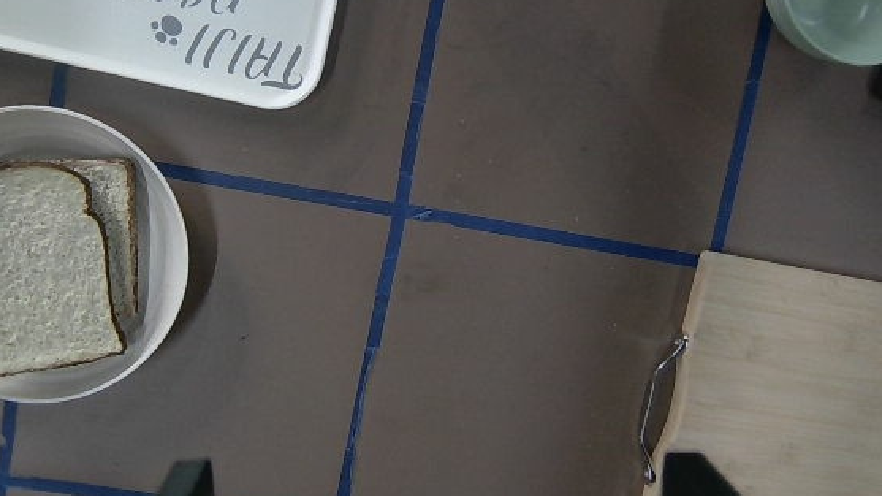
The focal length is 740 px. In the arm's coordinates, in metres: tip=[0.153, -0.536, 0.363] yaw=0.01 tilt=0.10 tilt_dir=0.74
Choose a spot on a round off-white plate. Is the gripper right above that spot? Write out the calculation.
Round off-white plate: at (15, 133)
Going straight down, the gripper lands at: (360, 264)
Offset right in the picture ~ -0.228 m
Offset up in the picture ~ 0.096 m
Picture right, in the arm's axes = (cos(yaw), sin(yaw)) = (cos(0.01), sin(0.01)) = (1.000, 0.010)
Picture up, in the arm's axes = (-sin(yaw), cos(yaw)) = (-0.010, 1.000)
Move = offset right * picture right + offset up * picture up = -0.228 * (1.000, 0.010) + 0.096 * (-0.010, 1.000) = (-0.229, 0.094) m
New position = tip + move = (0.153, -0.536) + (-0.229, 0.094) = (-0.076, -0.442) m
Distance to move = sqrt((-0.229)**2 + 0.094**2) = 0.248 m
Lined up (within 0.02 m)? 0.248 >= 0.02, so no
